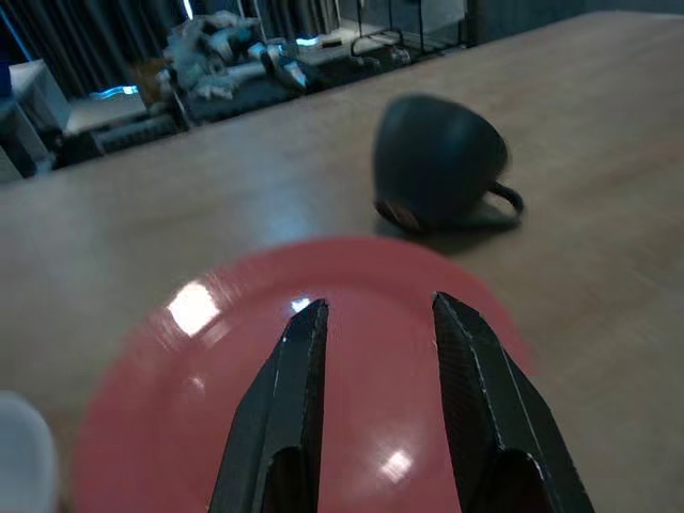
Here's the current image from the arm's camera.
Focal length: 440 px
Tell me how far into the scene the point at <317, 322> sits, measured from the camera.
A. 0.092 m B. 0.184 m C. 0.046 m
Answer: A.
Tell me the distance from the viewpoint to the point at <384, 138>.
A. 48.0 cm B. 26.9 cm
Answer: B.
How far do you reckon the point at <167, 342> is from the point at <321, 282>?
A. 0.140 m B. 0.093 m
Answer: B.
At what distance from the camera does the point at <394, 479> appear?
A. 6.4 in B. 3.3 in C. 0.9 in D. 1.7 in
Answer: A.
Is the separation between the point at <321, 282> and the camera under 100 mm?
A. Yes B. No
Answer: B.
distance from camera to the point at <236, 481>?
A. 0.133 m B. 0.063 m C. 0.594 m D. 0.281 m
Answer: B.
